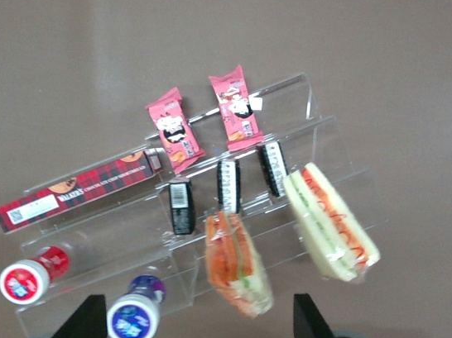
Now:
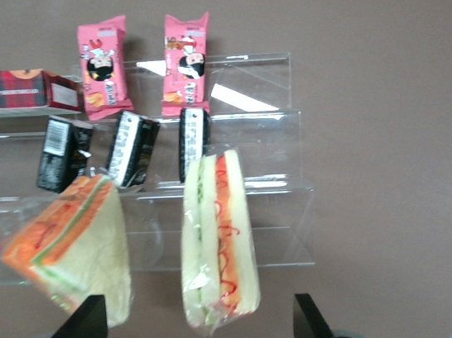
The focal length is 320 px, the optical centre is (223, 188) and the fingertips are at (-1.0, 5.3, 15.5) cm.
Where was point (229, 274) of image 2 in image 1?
[354, 243]
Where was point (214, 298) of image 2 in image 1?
[354, 260]
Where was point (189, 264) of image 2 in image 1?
[324, 246]
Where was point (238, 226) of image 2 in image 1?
[343, 212]
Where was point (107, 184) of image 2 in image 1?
[233, 215]
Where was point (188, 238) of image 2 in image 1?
[315, 231]
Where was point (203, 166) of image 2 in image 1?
[294, 180]
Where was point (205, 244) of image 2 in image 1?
[328, 230]
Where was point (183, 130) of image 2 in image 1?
[267, 160]
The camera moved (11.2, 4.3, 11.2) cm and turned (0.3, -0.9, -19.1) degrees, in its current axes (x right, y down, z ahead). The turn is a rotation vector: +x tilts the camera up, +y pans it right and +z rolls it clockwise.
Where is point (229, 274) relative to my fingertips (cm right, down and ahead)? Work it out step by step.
Match in image 1: (354, 243)
Lens distortion: small
Without the rotation = (354, 243) rotated by (-0.3, 0.9, 19.1) degrees = (334, 286)
Shift in x = 334 − 229 = 105 px
Pixels from centre = 334 − 223 = 111 px
Depth = (focal length × move right − pixels from centre × move ahead) / shift = (320 × 11.2 − 111 × 11.2) / 105 = (3584 − 1243.2) / 105 = 2340.8 / 105 = 22.3 cm
Right of the camera = (x − centre x) × depth / focal length = (229 − 223) × 22.3 / 320 = 0.4 cm
Down from the camera = (y − centre y) × depth / focal length = (274 − 188) × 22.3 / 320 = 6.0 cm
Offset = (right, down, depth) − fingertips = (0.4, 6.0, 22.3) − (-1.0, 5.3, 15.5) = (1.4, 0.7, 6.8) cm
Between the fingers? no
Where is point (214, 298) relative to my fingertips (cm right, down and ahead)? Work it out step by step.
Match in image 1: (354, 260)
Lens distortion: small
Without the rotation = (354, 260) rotated by (-0.3, 0.9, 19.1) degrees = (329, 302)
Shift in x = 329 − 214 = 115 px
Pixels from centre = 329 − 223 = 106 px
Depth = (focal length × move right − pixels from centre × move ahead) / shift = (320 × 11.2 − 106 × 11.2) / 115 = (3584 − 1187.2) / 115 = 2396.8 / 115 = 20.8 cm
Right of the camera = (x − centre x) × depth / focal length = (214 − 223) × 20.8 / 320 = -0.6 cm
Down from the camera = (y − centre y) × depth / focal length = (298 − 188) × 20.8 / 320 = 7.2 cm
Offset = (right, down, depth) − fingertips = (-0.6, 7.2, 20.8) − (-1.0, 5.3, 15.5) = (0.4, 1.9, 5.3) cm
Between the fingers? no
